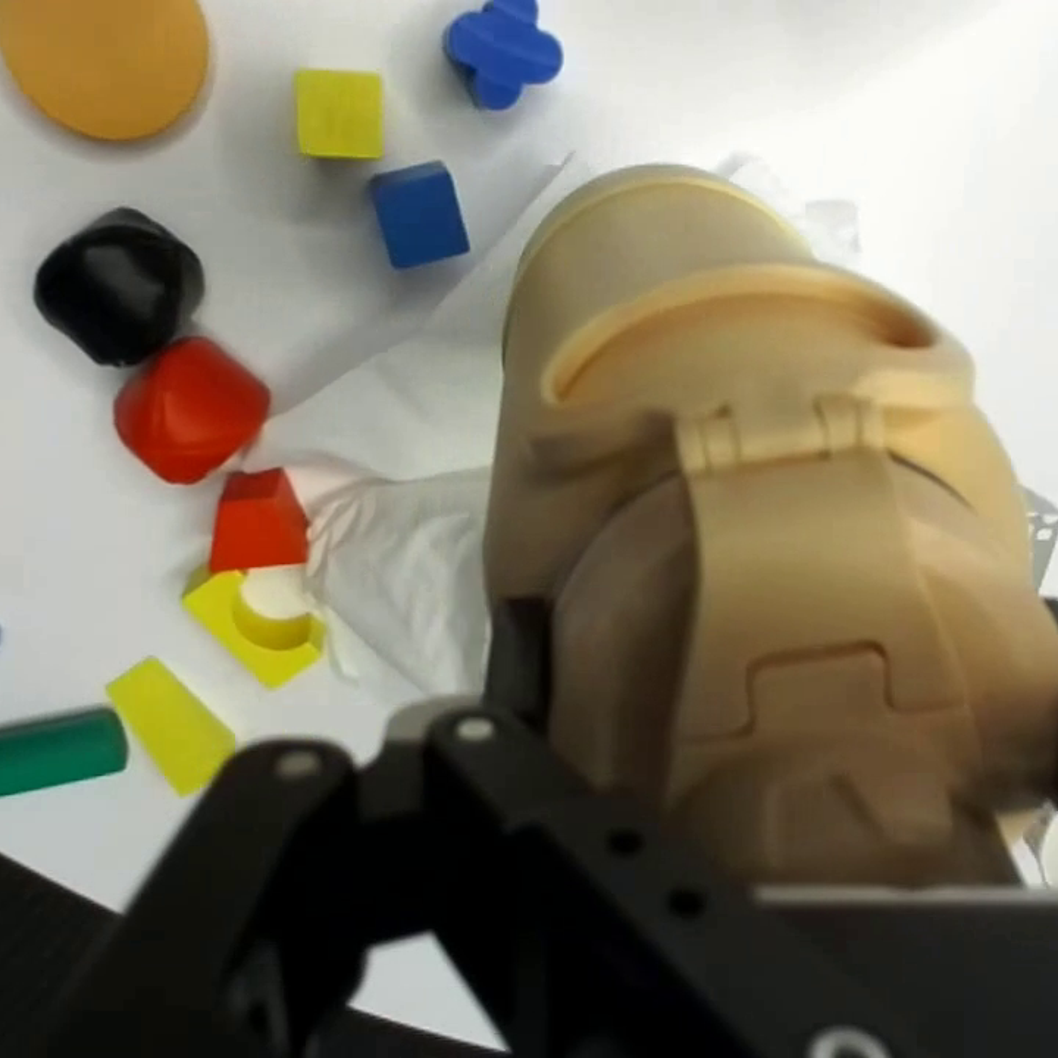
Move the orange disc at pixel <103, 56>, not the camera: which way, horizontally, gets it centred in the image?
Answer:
right
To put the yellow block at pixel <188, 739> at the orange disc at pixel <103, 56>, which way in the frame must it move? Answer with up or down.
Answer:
up
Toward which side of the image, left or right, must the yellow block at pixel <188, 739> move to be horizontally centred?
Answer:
right
